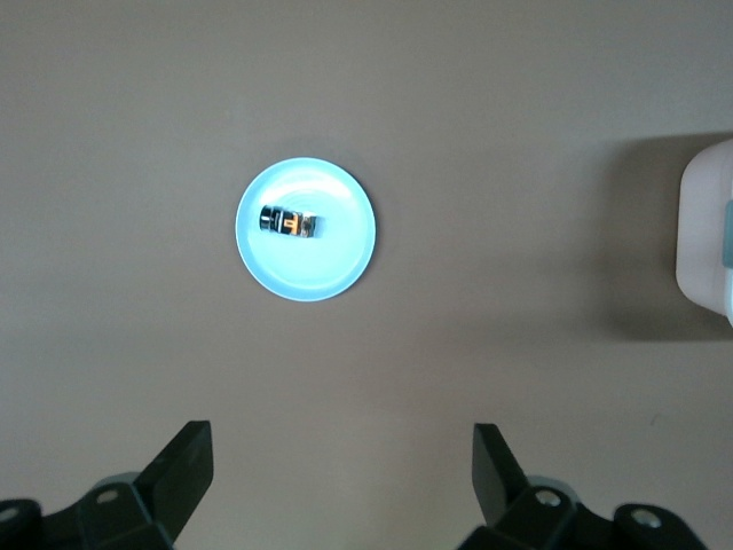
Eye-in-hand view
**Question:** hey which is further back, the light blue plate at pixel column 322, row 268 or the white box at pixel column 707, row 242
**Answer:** the light blue plate

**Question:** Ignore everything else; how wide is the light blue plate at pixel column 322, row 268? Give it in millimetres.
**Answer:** 185 millimetres

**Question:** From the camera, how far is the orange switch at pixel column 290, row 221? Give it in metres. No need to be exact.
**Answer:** 0.56 metres

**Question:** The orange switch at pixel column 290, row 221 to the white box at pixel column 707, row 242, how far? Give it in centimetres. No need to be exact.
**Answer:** 47 centimetres

